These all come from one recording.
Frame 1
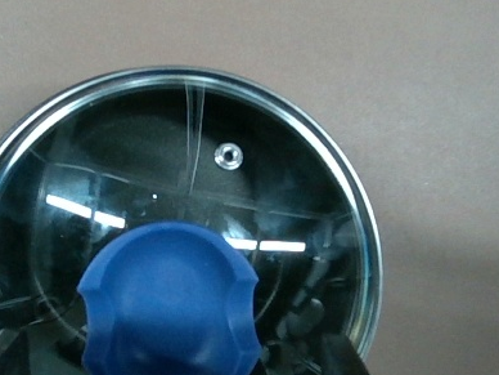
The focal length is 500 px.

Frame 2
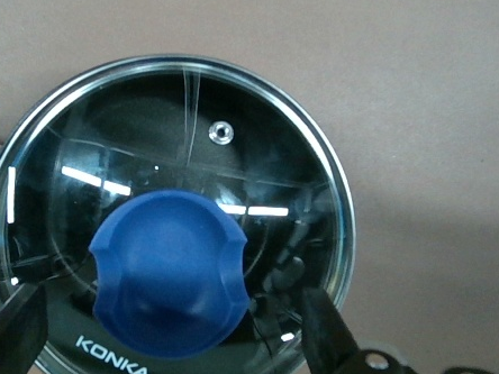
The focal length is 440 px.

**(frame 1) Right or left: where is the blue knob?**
left

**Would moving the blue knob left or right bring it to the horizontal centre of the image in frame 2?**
right

